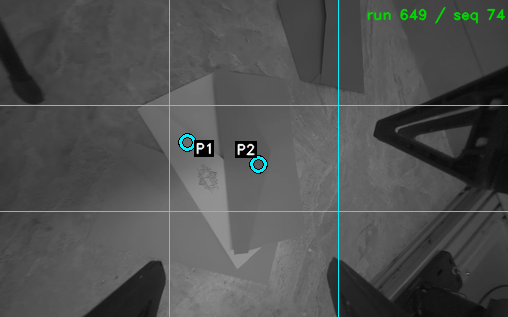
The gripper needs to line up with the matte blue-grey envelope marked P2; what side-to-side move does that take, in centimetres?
right 1.6 cm
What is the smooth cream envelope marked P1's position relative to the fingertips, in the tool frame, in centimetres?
left 7.2 cm, up 1.5 cm and forward 14.4 cm
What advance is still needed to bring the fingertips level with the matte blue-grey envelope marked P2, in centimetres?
15.4 cm
